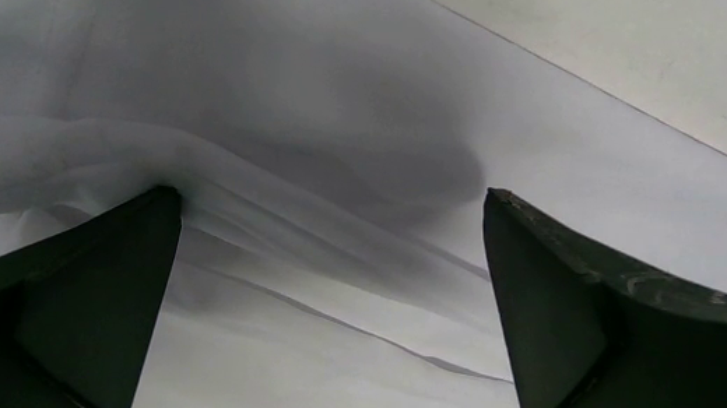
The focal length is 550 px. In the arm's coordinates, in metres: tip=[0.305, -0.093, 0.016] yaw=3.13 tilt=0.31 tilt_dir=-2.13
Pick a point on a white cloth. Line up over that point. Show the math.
White cloth: at (169, 38)
Spot straight below the gripper: (325, 189)
Error right in the picture ≈ -0.034 m
Error up in the picture ≈ 0.049 m
Picture right, in the arm's axes = (cos(yaw), sin(yaw)) = (cos(3.13), sin(3.13)) = (-1.000, 0.012)
Picture up, in the arm's axes = (-sin(yaw), cos(yaw)) = (-0.012, -1.000)
Move = error right × picture right + error up × picture up = -0.034 × (-1.000, 0.012) + 0.049 × (-0.012, -1.000) = (0.033, -0.049) m
Target = tip + move = (0.305, -0.093) + (0.033, -0.049) = (0.338, -0.142) m
Length of the move = √(0.033² + (-0.049)²) = 0.059 m
Lined up already (within 0.02 m)? 0.059 ≥ 0.02, so no
